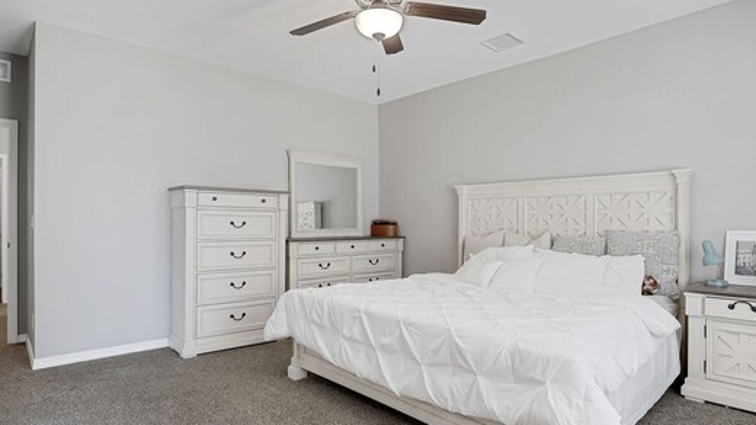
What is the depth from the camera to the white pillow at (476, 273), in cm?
368.3
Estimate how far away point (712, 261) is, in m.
3.08
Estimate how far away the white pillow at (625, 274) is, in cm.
315.8
